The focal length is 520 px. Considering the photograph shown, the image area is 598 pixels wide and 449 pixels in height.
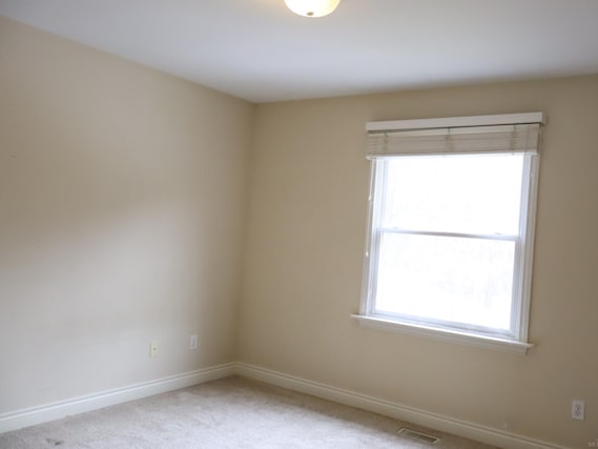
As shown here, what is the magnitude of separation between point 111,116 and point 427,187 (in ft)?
7.27

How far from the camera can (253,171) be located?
14.9 feet

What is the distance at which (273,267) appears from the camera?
4373mm

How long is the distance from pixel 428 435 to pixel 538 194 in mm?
1703

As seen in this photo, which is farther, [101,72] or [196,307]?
[196,307]

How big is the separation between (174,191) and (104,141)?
66 centimetres

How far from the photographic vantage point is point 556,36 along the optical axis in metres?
2.56

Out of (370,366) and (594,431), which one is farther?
(370,366)

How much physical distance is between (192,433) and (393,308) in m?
1.61

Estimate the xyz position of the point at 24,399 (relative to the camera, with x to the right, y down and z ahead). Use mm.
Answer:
(-1615, 1028, 3078)

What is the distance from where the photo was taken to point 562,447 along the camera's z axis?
3040 millimetres

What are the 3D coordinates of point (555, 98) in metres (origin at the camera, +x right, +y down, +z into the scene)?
(1.60, -0.79, 3.18)

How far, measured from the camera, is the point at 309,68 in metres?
3.42

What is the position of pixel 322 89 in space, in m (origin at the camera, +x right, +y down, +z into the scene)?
(0.18, -1.02, 3.91)

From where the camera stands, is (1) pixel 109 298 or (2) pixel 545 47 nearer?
(2) pixel 545 47

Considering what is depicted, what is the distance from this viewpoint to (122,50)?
3.37m

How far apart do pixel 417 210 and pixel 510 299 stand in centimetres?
87

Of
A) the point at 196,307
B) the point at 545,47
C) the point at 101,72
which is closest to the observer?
the point at 545,47

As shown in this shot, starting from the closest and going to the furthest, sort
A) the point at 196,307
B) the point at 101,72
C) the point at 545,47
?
the point at 545,47
the point at 101,72
the point at 196,307

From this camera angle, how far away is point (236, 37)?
293 cm

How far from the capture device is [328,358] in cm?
403

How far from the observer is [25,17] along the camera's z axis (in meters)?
2.90

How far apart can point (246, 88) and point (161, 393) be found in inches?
94.5
